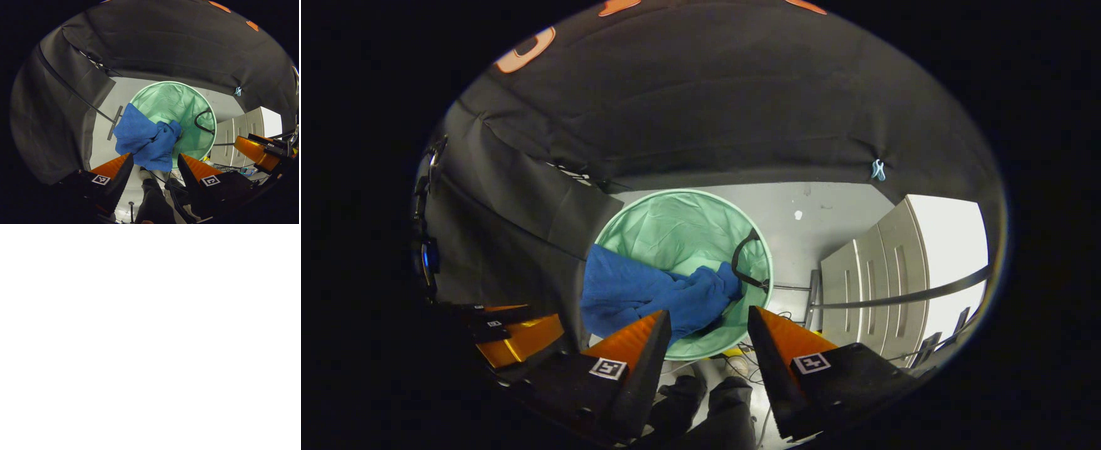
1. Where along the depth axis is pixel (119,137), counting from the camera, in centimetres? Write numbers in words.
thirty-four centimetres
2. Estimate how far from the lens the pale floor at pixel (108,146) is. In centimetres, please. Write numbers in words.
seventy-three centimetres
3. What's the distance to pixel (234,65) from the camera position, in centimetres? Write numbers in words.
fifty centimetres
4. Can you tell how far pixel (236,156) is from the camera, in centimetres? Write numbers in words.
thirty-seven centimetres
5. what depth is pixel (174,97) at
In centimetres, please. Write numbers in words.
fifty-four centimetres
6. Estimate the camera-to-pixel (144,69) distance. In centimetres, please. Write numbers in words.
eighty-four centimetres
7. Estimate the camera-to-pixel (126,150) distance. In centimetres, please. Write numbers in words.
thirty-three centimetres
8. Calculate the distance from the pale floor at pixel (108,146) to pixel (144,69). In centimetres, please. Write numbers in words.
eighty-one centimetres
